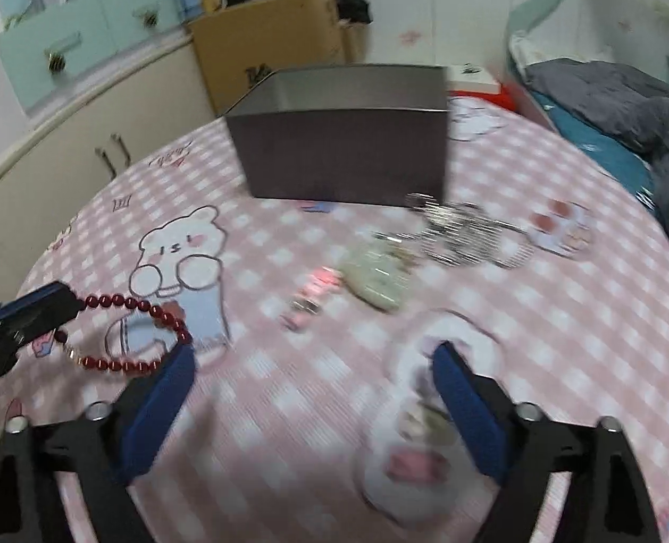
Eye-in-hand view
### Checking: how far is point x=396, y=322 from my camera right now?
15.6 cm

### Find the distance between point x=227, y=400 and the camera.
13.8 cm

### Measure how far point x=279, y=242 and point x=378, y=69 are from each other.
15.5 cm

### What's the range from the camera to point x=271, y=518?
10.2 cm

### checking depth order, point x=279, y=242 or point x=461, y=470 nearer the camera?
point x=461, y=470

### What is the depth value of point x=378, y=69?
21.8 cm

